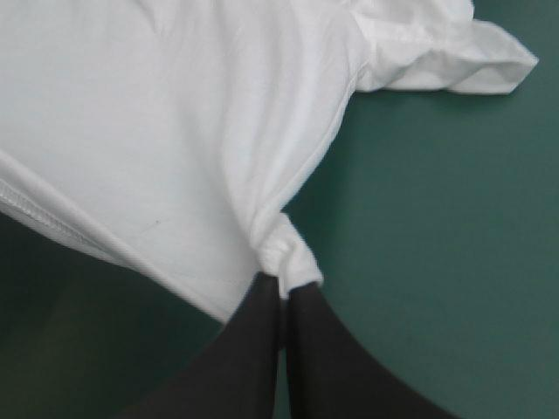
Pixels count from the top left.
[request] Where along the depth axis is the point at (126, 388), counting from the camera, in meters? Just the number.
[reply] 0.27
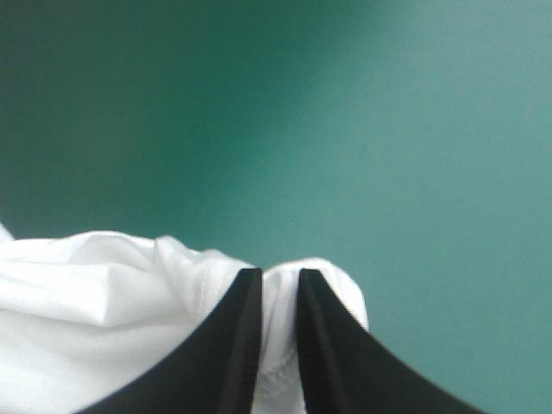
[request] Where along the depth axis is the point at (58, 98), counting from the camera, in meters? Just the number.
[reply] 0.30
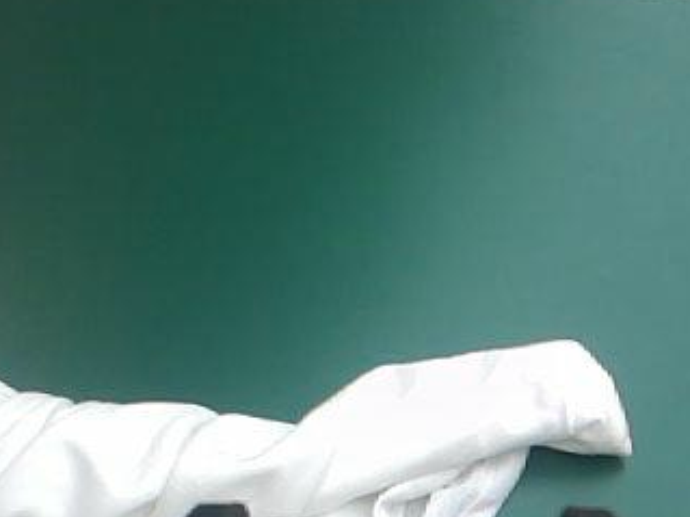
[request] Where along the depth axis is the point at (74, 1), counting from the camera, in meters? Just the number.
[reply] 0.64
